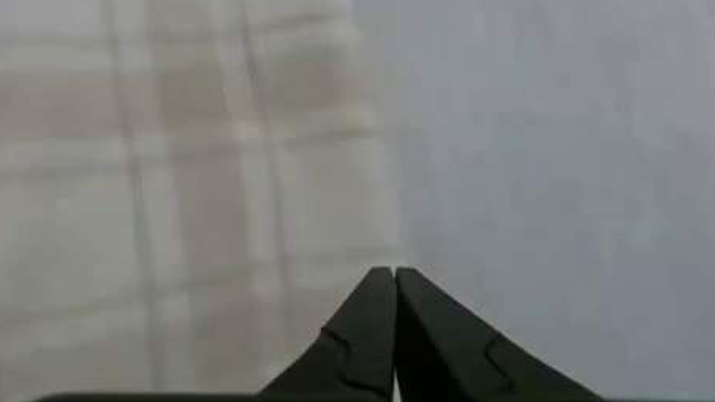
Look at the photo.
distance camera the surface at <480, 358>

around 66 millimeters

What's the depth to the surface at <644, 29>?

around 217 millimeters

Give the depth of the surface at <595, 147> relative to the camera.

around 202 millimeters

What is the true 3D distance from the surface at <83, 182> to the surface at <480, 358>?

around 129 millimeters

Quick one: the surface at <83, 182> or the surface at <355, 130>, which is farther out from the camera?

the surface at <355, 130>

What's the z-distance of the surface at <603, 214> from the camera?

around 200 millimeters

